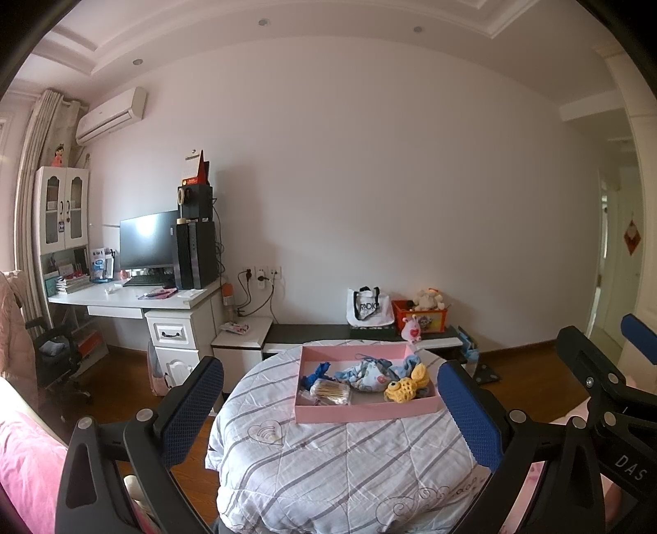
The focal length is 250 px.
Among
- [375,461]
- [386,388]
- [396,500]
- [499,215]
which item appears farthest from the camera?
[499,215]

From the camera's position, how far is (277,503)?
296 mm

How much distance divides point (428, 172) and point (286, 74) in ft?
4.158

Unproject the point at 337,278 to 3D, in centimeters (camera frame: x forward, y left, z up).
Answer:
(175.6, -4.8, 5.7)

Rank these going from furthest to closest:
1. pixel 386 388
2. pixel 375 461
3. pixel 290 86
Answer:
pixel 290 86, pixel 386 388, pixel 375 461

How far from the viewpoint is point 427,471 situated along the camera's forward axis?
0.337 meters

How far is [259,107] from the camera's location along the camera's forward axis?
1.427 metres

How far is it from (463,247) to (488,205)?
429 millimetres

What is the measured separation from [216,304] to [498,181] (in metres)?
2.300

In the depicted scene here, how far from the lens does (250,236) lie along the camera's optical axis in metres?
1.649

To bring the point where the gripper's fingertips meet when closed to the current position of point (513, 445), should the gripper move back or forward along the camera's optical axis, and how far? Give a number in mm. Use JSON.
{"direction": "back", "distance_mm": 77}

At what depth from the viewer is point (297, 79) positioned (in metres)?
1.379

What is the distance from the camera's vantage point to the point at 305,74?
1.370 meters

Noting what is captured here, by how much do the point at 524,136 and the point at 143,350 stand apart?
153.67 inches

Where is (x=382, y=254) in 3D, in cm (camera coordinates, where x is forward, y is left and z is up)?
(173.2, -35.5, 22.6)

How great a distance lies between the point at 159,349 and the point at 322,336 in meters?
1.031

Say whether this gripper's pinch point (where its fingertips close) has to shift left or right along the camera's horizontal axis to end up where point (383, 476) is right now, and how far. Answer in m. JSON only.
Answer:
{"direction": "right", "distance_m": 0.090}

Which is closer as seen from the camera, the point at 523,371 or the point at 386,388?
the point at 386,388

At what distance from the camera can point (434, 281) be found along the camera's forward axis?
1.804 metres

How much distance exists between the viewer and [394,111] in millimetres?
1473

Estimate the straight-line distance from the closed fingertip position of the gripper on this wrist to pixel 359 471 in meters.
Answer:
0.361

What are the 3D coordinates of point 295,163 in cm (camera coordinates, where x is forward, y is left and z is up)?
(155.1, 23.3, 81.5)

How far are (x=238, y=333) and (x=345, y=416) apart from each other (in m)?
1.215

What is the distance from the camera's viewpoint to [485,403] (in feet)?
0.252

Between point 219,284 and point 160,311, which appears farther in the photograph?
point 219,284

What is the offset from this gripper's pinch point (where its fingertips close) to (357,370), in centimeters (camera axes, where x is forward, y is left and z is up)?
(43.9, -6.3, -15.8)

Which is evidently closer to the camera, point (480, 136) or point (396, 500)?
point (396, 500)
